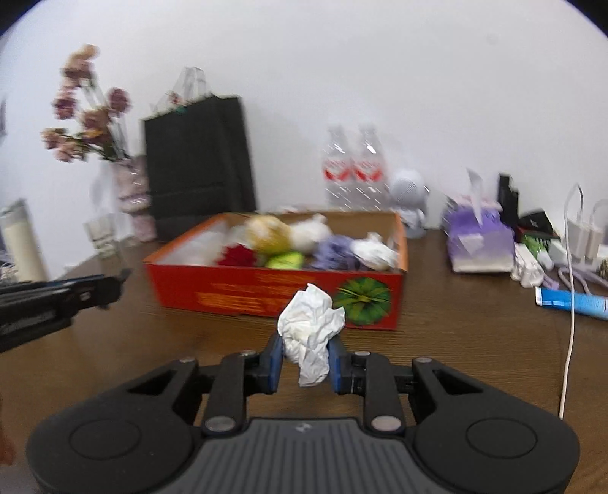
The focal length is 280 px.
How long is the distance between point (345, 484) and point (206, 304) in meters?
0.330

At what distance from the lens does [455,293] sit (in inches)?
13.30

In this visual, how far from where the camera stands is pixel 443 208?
556mm

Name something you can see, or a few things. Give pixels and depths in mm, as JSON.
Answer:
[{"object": "crumpled tissue", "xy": [309, 323], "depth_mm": 135}, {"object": "bench", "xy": [475, 333], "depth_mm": 264}, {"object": "box", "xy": [273, 293], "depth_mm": 302}]

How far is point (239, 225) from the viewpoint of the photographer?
531 mm

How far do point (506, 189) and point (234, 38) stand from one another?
27.16 inches

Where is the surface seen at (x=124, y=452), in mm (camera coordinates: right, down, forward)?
(-37, 36, 39)

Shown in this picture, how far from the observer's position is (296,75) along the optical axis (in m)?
0.503

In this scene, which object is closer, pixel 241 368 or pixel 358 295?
pixel 241 368

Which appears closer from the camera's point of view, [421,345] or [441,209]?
[421,345]

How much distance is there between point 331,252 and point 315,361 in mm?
267

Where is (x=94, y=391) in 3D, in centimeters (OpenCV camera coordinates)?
(-22.9, 12.7, 22.2)

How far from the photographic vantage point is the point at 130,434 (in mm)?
45

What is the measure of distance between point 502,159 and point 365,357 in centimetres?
60.7

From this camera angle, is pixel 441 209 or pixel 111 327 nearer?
pixel 111 327

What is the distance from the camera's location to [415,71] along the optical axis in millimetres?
436

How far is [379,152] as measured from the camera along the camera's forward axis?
1.657ft

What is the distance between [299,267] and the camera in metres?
0.397
